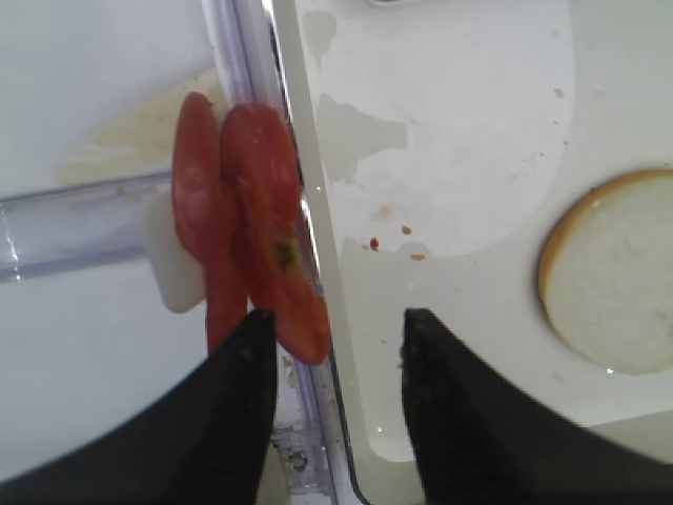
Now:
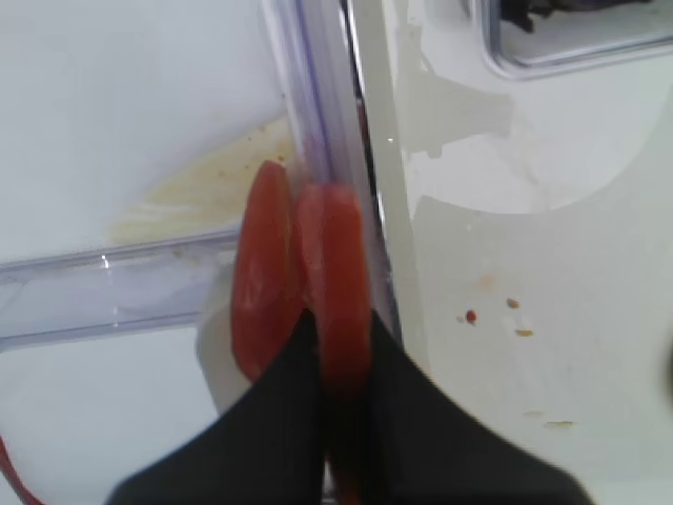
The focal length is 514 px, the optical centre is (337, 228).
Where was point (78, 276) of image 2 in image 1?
[26, 215]
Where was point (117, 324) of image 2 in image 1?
[61, 263]
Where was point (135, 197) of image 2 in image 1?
[82, 138]
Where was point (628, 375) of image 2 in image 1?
[502, 291]
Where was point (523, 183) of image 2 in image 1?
[406, 125]
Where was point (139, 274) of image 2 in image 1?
[83, 212]
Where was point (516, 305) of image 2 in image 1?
[410, 231]
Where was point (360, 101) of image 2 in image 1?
[275, 54]
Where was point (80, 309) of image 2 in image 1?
[26, 249]
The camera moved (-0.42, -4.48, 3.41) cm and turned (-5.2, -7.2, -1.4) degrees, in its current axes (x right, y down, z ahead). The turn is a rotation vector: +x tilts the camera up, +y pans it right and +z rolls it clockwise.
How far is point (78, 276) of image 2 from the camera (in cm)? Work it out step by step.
Match in image 1: (26, 215)
Lens distortion: small
Corrected for the turn = (26, 215) rotated by (5.2, 7.2, 1.4) degrees = (108, 164)
Disparity in y = 164 - 276 = -112 px
Pixels from centre = 164 - 228 = -64 px
Depth = (focal length * move down - pixels from centre * move ahead) / disparity = (514 * (-4.48) - (-64) * 3.41) / (-112) = (-2302.72 - (-218.24)) / (-112) = -2084.48 / (-112) = 18.6 cm
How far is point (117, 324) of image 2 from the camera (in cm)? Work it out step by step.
Match in image 1: (61, 263)
Lens distortion: small
Corrected for the turn = (61, 263) rotated by (5.2, 7.2, 1.4) degrees = (140, 210)
Disparity in y = 210 - 324 = -114 px
Pixels from centre = 210 - 228 = -18 px
Depth = (focal length * move down - pixels from centre * move ahead) / disparity = (514 * (-4.48) - (-18) * 3.41) / (-114) = (-2302.72 - (-61.38)) / (-114) = -2241.34 / (-114) = 19.7 cm
